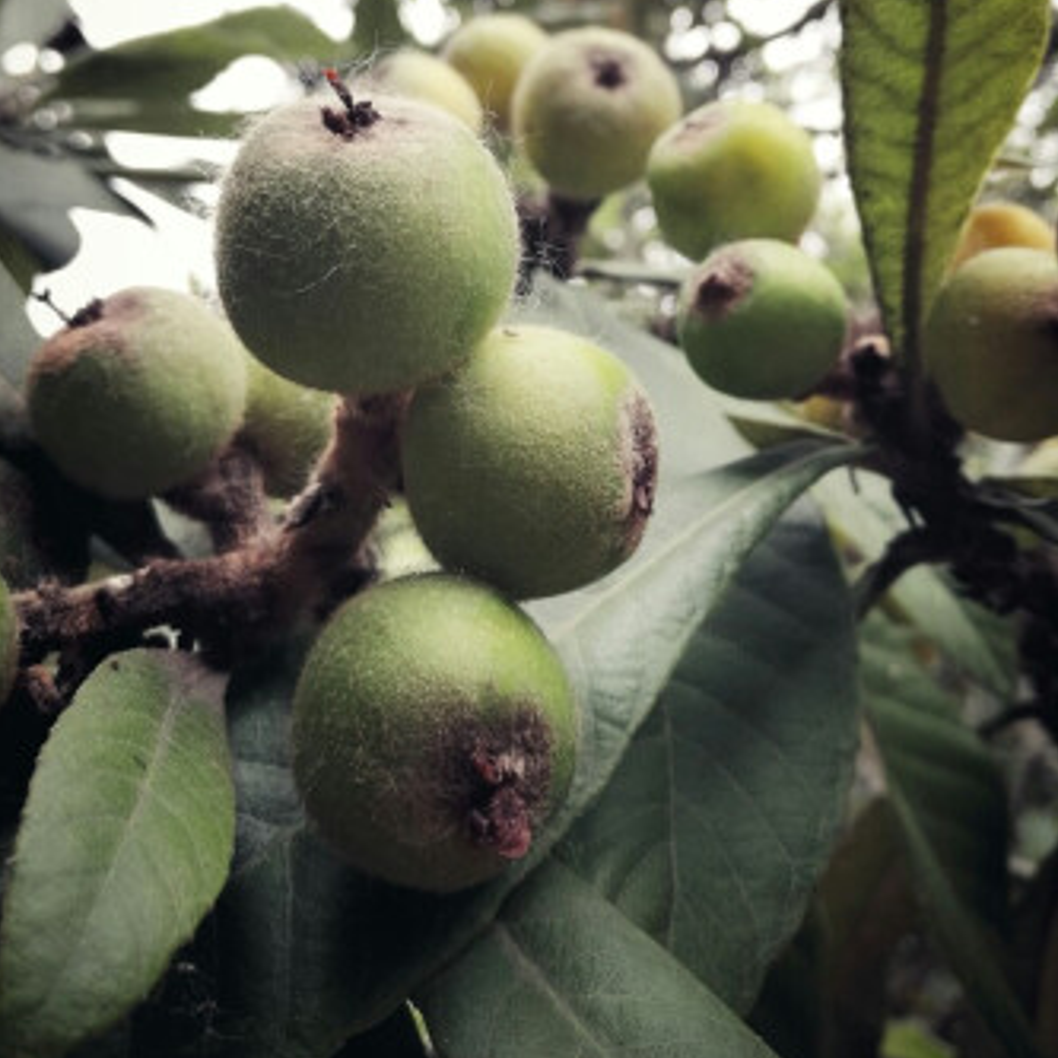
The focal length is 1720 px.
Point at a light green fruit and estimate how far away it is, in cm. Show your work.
Location: (433, 732)
Opposite edges: (430, 888), (433, 573)
Apparent span = sqrt((433 - 430)**2 + (888 - 573)**2) = 315 px
Physical span ~ 3.4 cm
Depth = focal length * physical span / apparent span = 1720 * 3.4 / 315 = 18.6 cm
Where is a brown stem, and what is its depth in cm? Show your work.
Location: (239, 570)
Opposite edges: (27, 671), (395, 478)
Apparent span = sqrt((395 - 27)**2 + (671 - 478)**2) = 416 px
Physical span ~ 5.2 cm
Depth = focal length * physical span / apparent span = 1720 * 5.2 / 416 = 21.5 cm
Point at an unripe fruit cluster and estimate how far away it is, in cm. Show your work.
Location: (478, 478)
Opposite edges: (382, 96), (490, 872)
Apparent span = sqrt((490 - 382)**2 + (872 - 96)**2) = 783 px
Physical span ~ 8.8 cm
Depth = focal length * physical span / apparent span = 1720 * 8.8 / 783 = 19.3 cm
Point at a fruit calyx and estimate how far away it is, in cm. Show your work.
Location: (506, 786)
Opposite edges: (494, 849), (525, 710)
Apparent span = sqrt((525 - 494)**2 + (849 - 710)**2) = 142 px
Physical span ~ 1.5 cm
Depth = focal length * physical span / apparent span = 1720 * 1.5 / 142 = 18.2 cm
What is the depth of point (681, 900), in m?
0.236
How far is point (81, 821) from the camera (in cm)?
16.9
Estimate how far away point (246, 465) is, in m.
0.245
